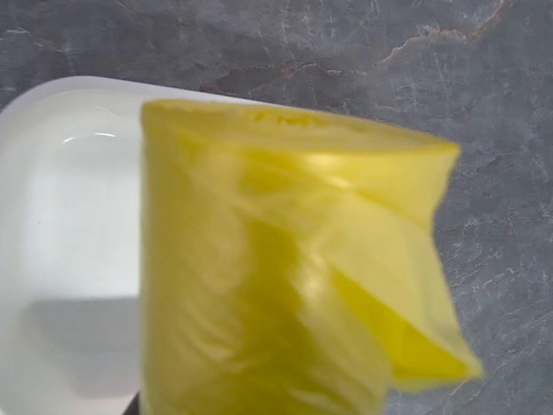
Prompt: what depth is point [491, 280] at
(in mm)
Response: approx. 398 millimetres

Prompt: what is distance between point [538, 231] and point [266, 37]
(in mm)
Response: approx. 361 millimetres

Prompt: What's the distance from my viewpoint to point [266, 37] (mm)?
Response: approx. 265 millimetres

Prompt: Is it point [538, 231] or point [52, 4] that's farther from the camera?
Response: point [538, 231]

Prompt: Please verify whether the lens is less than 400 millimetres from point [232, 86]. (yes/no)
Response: yes

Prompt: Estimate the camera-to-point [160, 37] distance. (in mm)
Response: approx. 229 millimetres

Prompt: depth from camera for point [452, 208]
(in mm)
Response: approx. 364 millimetres

